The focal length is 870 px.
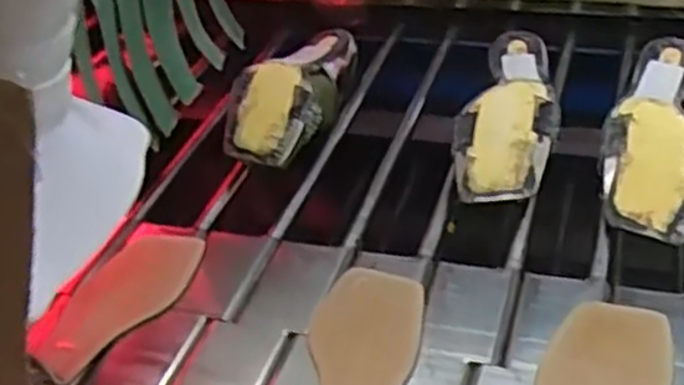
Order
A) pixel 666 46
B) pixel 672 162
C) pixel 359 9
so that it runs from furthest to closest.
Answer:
pixel 359 9
pixel 666 46
pixel 672 162

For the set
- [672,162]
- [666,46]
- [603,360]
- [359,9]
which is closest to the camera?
[603,360]

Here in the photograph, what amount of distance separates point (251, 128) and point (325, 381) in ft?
0.885

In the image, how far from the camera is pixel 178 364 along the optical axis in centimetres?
59.5

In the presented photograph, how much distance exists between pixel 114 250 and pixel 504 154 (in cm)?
33.3

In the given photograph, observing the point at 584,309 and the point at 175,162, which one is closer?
the point at 584,309

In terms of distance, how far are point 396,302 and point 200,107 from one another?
0.324 metres

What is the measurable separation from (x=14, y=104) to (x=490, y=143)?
1.384 ft

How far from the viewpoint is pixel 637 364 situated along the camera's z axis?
55.5 cm

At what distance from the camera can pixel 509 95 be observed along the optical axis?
72.7 centimetres

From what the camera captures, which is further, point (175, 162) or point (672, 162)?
point (175, 162)

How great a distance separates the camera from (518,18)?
98.1 cm

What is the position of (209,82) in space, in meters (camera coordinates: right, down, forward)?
(-0.130, -0.107, 0.847)

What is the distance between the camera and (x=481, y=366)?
57.2 centimetres

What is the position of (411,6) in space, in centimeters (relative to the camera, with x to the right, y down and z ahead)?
(8.1, -21.7, 101.7)

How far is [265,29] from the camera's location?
104.5 centimetres

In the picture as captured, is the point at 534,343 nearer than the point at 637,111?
Yes

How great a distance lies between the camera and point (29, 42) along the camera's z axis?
0.416 metres

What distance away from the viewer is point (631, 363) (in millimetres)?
555

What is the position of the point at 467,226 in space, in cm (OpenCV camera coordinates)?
(14.4, 3.9, 100.1)

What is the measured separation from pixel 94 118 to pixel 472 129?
0.322 meters

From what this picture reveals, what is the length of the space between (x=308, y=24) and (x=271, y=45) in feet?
0.187

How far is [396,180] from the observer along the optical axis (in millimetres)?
1059
